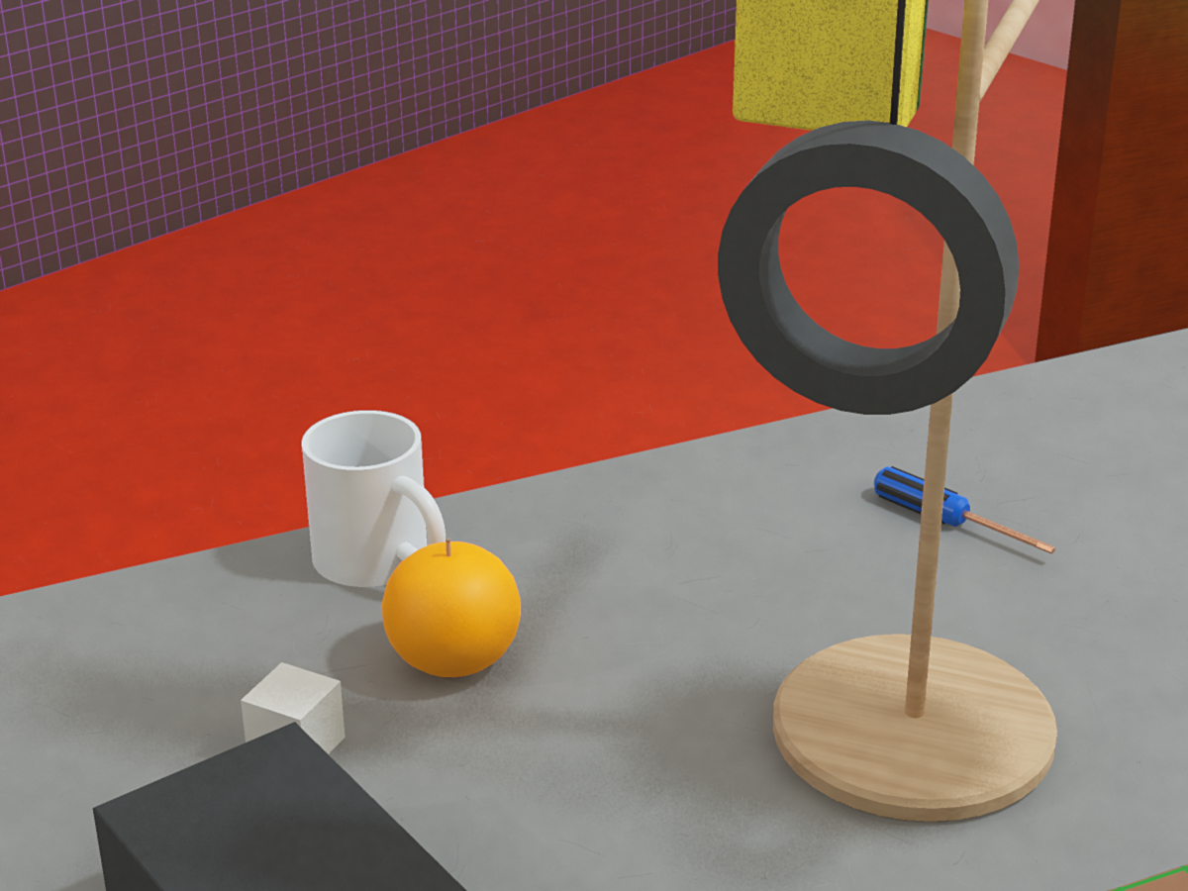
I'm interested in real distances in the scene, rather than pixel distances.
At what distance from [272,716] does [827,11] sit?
1.446 feet

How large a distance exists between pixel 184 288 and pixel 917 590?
283.8cm

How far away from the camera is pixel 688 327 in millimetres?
3563

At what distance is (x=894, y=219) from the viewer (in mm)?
3943

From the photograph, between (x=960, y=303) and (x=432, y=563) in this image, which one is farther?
(x=432, y=563)

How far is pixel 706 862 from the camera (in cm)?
99.5

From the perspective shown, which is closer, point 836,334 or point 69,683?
point 69,683

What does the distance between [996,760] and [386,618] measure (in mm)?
321

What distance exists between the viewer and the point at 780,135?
14.144ft

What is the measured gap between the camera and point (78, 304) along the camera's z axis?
365.5 centimetres

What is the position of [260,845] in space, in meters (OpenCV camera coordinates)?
(-0.145, 0.175, 0.916)

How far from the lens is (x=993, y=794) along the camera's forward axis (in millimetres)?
1017

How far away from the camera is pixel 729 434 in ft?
4.419

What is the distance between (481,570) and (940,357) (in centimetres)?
38.6

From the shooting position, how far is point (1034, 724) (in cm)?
106.2

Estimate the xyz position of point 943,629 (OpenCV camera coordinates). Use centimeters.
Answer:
(19.3, 10.1, 115.9)

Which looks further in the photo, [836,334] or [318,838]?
[836,334]
